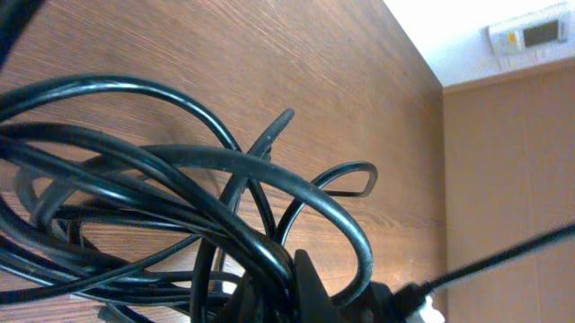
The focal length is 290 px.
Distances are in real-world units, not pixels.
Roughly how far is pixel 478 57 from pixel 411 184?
381 mm

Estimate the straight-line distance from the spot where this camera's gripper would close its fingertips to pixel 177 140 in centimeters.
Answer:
15.8

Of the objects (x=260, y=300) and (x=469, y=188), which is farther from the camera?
(x=469, y=188)

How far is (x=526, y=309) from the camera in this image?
649mm

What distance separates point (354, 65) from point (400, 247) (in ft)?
1.085

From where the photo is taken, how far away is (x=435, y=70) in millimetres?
777

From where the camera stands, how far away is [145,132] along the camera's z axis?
0.203 metres

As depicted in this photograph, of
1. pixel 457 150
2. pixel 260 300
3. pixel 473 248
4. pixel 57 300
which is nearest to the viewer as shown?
pixel 260 300

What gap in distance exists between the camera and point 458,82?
2.696ft

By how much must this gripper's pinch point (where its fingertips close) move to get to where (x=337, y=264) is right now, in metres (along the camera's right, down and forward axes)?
(0.063, 0.096, 0.274)

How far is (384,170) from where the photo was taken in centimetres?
49.7

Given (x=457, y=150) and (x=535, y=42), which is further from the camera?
(x=457, y=150)

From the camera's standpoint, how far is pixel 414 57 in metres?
0.672

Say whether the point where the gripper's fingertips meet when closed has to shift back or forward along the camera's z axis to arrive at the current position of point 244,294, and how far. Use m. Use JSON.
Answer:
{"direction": "back", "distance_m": 0.031}

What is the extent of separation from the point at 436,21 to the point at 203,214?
0.690 m

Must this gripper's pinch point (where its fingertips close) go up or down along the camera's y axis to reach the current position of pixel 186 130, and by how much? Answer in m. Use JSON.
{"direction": "up", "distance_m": 0.058}

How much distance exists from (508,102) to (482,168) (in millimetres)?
182

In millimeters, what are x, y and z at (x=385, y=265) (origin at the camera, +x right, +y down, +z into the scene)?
(160, 169, 476)

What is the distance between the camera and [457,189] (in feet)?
2.591

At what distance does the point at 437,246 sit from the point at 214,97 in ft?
2.186

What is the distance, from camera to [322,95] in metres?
0.371

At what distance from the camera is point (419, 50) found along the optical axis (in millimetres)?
700

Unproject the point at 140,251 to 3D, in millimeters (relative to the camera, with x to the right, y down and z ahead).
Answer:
(-99, 60, 195)

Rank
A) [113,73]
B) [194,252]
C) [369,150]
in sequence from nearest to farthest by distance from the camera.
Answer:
[113,73]
[194,252]
[369,150]

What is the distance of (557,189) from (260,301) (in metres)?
0.855

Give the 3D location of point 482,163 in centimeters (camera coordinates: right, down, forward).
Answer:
(51.2, 0.4, 76.3)

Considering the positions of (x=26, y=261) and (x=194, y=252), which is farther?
(x=194, y=252)
